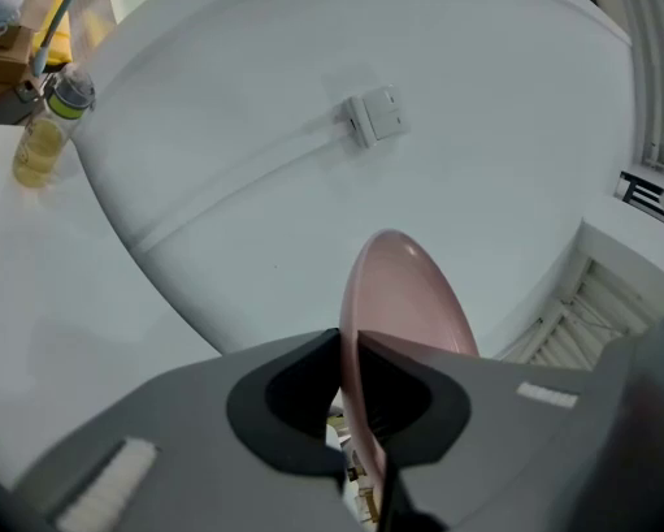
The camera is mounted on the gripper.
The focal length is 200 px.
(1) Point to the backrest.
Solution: The camera can't see the backrest from here.
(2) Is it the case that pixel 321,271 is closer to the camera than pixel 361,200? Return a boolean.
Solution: false
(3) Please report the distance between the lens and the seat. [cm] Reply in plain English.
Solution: I can't see the seat here.
